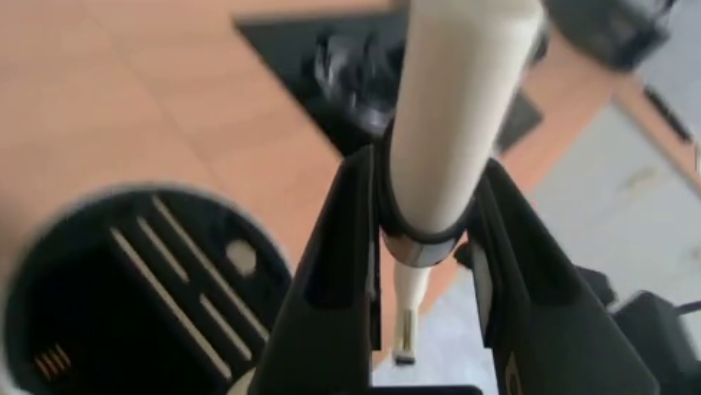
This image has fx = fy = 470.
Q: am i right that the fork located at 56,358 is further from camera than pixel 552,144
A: no
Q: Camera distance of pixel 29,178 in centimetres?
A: 40.2 cm
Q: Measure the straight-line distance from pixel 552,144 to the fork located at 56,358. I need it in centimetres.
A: 103.3 cm
